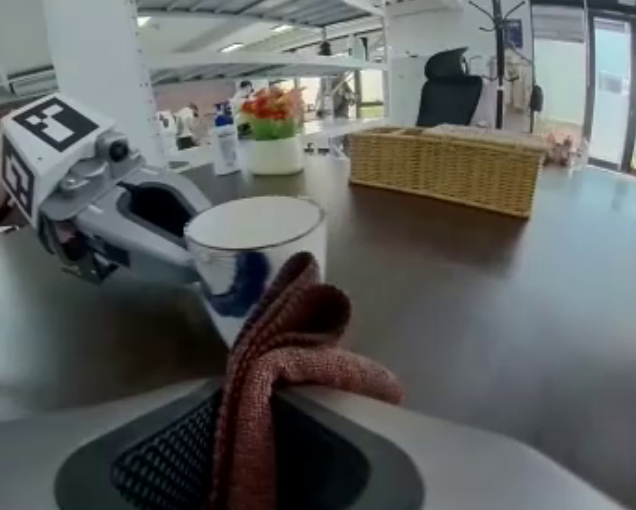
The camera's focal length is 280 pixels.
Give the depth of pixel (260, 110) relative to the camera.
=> Approx. 50.2 cm
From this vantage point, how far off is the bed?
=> No bed in view, so I can't say.
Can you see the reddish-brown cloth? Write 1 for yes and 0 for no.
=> 1
